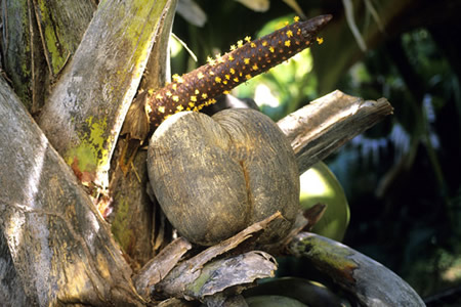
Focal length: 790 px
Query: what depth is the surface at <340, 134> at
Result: roughly 167 centimeters
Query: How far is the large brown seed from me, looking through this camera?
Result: roughly 141 centimeters
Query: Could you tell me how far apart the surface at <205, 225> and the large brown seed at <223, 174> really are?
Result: roughly 10 centimeters
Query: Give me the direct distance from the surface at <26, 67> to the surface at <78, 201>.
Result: roughly 30 centimeters
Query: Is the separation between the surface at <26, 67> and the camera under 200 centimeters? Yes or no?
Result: yes
